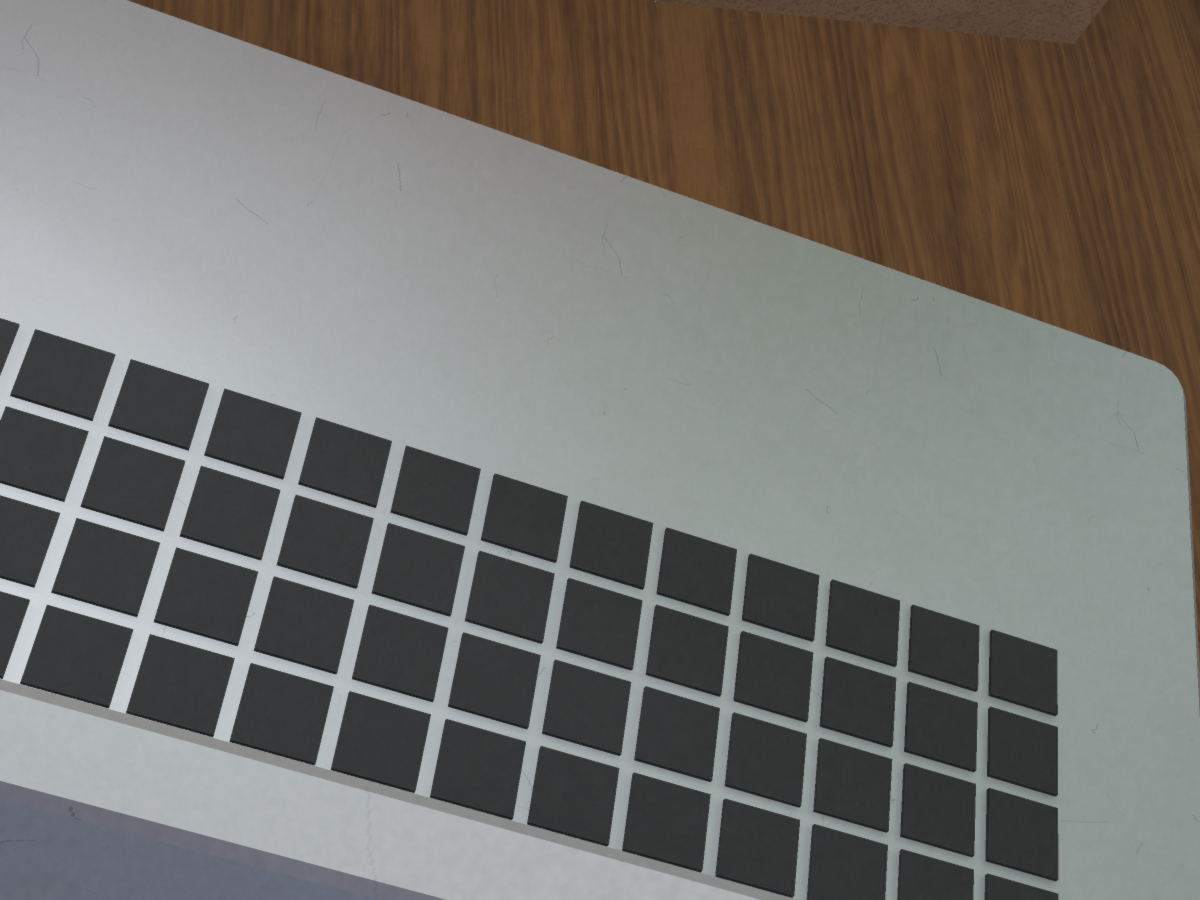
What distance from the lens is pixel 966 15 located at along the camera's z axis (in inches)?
21.76

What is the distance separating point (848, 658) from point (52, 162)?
0.194m

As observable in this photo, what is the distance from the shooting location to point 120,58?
435 mm

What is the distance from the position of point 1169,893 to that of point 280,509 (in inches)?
7.81

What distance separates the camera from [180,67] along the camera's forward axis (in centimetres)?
44.0

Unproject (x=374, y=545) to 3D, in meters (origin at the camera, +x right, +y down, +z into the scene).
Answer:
(-0.044, 0.019, 0.393)

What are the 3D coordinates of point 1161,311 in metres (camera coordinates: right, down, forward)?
(0.147, -0.036, 0.527)

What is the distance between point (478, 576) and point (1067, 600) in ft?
0.453

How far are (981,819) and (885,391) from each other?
0.341ft

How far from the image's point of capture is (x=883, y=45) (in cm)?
54.4

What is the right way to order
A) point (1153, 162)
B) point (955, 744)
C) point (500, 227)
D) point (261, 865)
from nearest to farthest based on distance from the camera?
point (261, 865) < point (955, 744) < point (500, 227) < point (1153, 162)

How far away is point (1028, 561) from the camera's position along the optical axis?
44.9cm

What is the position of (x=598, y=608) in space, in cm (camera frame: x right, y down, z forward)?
(0.0, 3.2, 40.2)

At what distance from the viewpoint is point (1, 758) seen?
137mm

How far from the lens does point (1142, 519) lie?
1.535 feet

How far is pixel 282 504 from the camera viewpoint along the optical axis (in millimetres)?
391

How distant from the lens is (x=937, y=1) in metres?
0.545

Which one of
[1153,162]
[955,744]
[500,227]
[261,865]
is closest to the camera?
[261,865]

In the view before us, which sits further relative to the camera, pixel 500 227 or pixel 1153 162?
pixel 1153 162

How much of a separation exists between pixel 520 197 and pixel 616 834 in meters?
0.152

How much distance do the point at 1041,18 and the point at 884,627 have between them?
0.218m

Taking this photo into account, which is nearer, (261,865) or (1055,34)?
(261,865)

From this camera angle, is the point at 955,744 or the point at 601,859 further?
the point at 955,744
